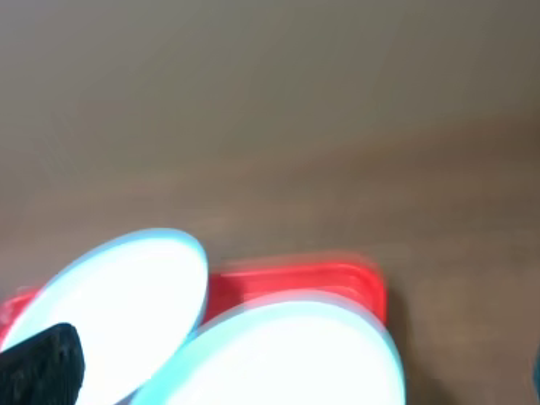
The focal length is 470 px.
Projected onto the approach axis, the distance from the fingertips to the white plate seen at (289, 370) comes to 6.3 inches.
Getting the TCP in line with the white plate seen at (289, 370) takes 0.6 inches left and 7.0 inches down.
The forward offset of the red tray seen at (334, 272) from the gripper's fingertips along the gripper's axis is 9.7 inches.
Compared with the fingertips, the red tray sits off to the side by 0.7 inches right.
